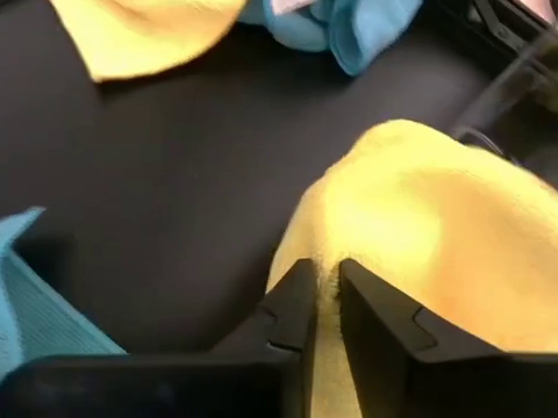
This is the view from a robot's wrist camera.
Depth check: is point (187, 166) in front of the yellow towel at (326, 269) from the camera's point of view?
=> No.
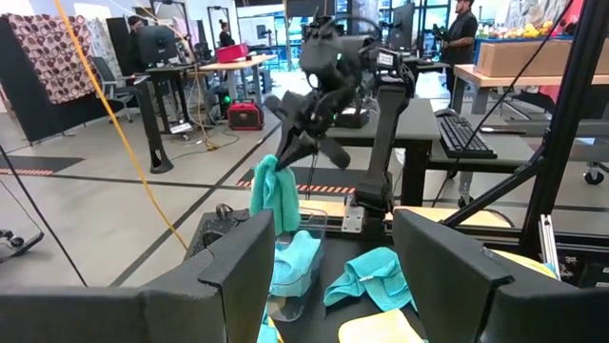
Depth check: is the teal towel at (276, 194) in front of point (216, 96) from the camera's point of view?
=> Yes.
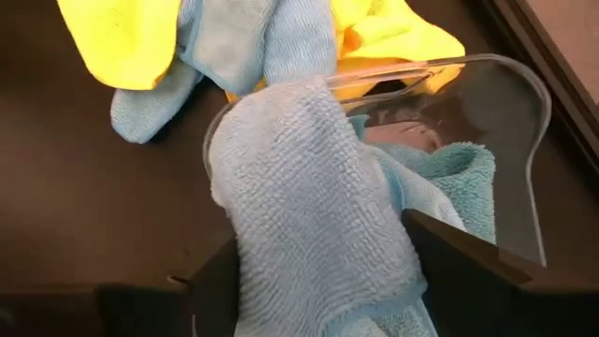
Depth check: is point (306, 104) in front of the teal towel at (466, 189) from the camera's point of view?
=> Yes.
